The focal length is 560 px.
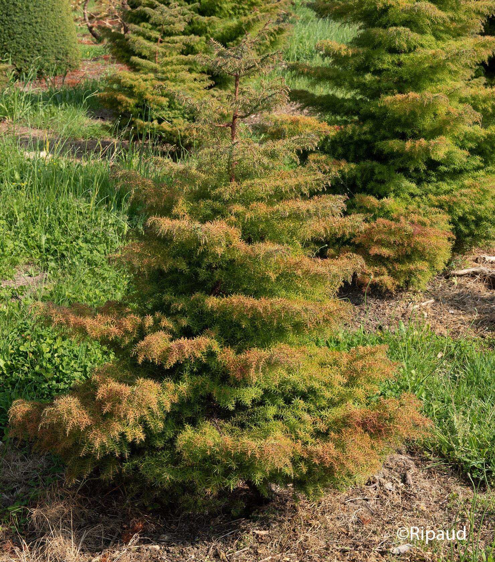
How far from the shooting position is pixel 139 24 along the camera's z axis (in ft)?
23.1

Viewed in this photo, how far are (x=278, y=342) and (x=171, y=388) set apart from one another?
55 centimetres

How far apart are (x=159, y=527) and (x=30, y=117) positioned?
5822 mm

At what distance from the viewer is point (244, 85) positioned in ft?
25.6

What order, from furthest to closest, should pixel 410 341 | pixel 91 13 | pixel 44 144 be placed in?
1. pixel 91 13
2. pixel 44 144
3. pixel 410 341

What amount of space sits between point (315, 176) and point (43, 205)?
304 centimetres

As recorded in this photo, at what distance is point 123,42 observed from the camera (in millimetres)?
7109

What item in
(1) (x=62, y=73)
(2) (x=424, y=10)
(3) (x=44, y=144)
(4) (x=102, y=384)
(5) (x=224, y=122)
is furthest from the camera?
(1) (x=62, y=73)

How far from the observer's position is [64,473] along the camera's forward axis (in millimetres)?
2975

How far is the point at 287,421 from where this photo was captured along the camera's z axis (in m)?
2.63

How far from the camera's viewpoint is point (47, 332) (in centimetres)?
369

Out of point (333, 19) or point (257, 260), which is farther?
point (333, 19)

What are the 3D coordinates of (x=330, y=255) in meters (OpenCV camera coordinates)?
(0.70, -0.22, 4.74)

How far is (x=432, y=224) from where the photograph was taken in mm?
4734

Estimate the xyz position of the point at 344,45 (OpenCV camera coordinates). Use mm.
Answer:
(857, -2076, 4961)

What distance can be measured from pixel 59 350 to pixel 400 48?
3770 mm

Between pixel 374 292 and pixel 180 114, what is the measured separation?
3.42m

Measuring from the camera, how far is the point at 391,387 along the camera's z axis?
355cm

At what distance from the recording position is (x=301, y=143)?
8.73 feet

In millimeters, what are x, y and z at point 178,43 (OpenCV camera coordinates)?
(-828, -2827, 6707)

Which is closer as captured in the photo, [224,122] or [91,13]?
[224,122]

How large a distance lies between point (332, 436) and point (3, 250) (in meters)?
3.24

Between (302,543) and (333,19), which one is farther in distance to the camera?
(333,19)
